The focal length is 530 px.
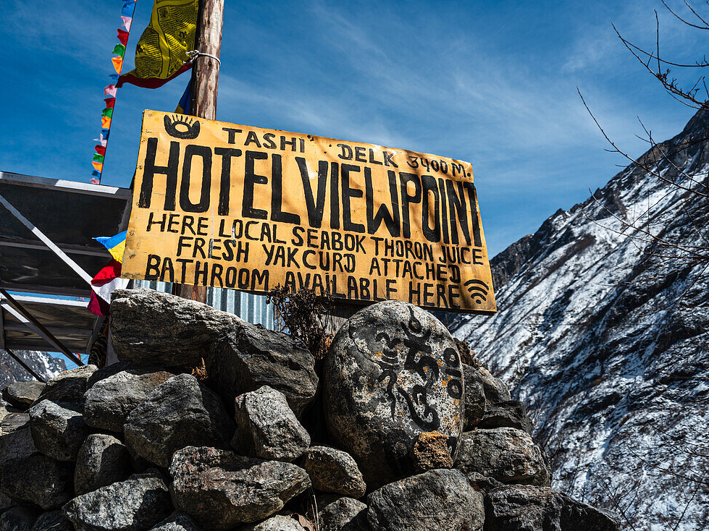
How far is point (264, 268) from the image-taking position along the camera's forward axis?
14.3 feet

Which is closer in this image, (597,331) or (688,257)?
(688,257)

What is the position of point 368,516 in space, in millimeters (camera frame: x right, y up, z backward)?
(80, -1476, -3101)

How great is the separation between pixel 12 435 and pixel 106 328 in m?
4.98

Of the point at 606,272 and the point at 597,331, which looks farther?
the point at 606,272

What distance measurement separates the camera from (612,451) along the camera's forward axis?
17933 millimetres

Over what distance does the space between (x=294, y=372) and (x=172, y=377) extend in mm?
796

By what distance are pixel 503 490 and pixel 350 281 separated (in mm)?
1994

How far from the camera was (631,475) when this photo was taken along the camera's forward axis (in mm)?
15361

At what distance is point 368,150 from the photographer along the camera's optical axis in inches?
203

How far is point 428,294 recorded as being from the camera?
479cm

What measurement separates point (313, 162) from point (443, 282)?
1640 mm

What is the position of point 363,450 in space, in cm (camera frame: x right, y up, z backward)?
(6, -119, -341)

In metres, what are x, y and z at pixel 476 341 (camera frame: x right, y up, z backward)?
(7.62, -4.75, -33.32)

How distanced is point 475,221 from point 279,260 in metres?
2.06

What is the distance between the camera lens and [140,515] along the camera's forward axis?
2.94 m

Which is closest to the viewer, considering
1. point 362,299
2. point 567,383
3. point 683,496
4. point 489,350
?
point 362,299

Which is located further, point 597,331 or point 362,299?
point 597,331

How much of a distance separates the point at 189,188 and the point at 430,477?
9.70 feet

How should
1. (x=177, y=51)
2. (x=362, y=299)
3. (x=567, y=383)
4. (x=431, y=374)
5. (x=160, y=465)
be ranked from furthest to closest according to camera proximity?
1. (x=567, y=383)
2. (x=177, y=51)
3. (x=362, y=299)
4. (x=431, y=374)
5. (x=160, y=465)

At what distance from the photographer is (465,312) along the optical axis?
5.11m

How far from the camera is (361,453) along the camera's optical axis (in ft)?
11.2

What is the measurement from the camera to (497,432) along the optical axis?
13.0 feet
